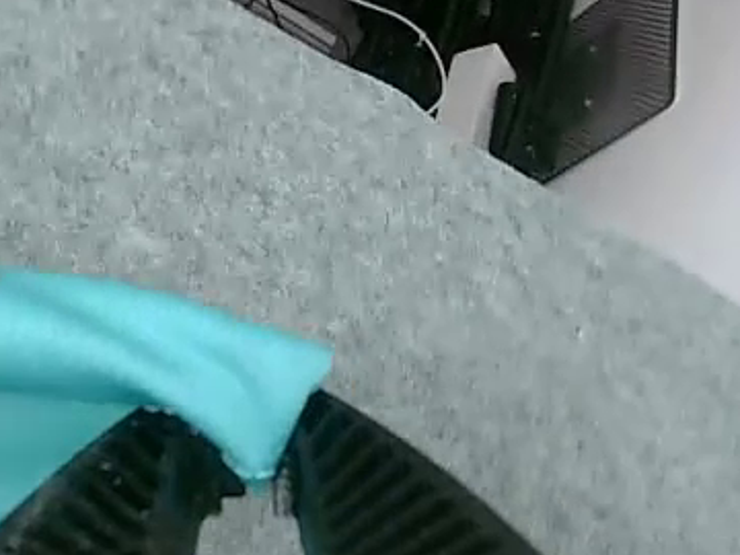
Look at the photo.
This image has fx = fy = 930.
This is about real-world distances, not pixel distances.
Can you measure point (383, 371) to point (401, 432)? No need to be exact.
~2 cm

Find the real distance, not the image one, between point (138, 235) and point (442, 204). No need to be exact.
~12 cm

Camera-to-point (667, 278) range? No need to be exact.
~40 cm

